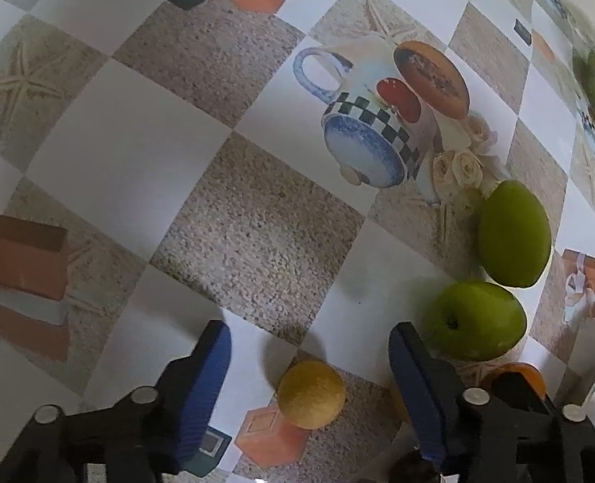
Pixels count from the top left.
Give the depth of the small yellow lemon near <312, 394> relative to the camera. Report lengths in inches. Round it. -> Approx. 5 inches.
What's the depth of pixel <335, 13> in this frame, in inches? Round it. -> Approx. 6 inches.
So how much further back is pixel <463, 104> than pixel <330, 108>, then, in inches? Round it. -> Approx. 1 inch.
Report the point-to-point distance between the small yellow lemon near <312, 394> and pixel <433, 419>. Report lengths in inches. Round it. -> Approx. 2 inches.
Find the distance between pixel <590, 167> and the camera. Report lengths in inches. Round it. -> Approx. 8 inches.
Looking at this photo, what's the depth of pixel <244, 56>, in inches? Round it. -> Approx. 5 inches.
